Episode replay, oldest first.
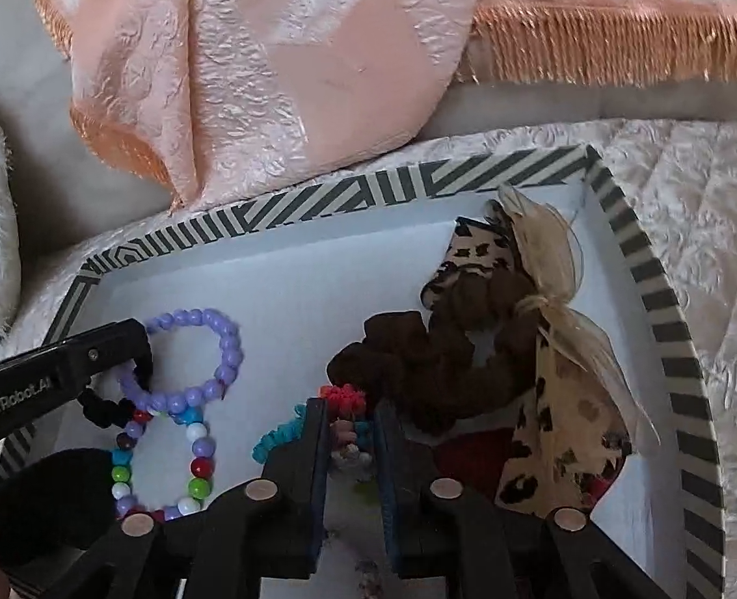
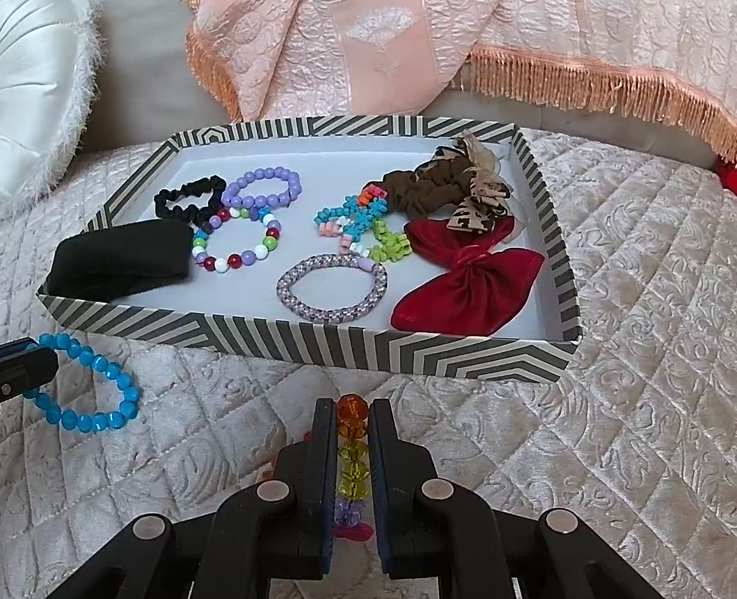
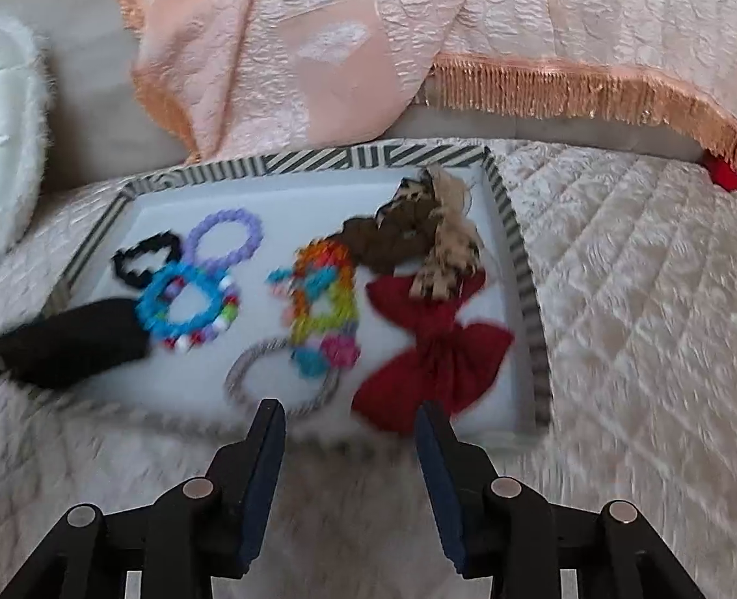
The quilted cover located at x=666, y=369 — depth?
Approximately 18.9cm.
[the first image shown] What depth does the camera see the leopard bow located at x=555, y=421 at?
Approximately 8.6cm.
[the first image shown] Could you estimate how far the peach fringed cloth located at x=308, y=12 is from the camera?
Approximately 19.1cm.
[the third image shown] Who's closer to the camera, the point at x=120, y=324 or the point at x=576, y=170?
The point at x=120, y=324.
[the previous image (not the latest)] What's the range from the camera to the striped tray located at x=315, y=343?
Approximately 18.3cm.
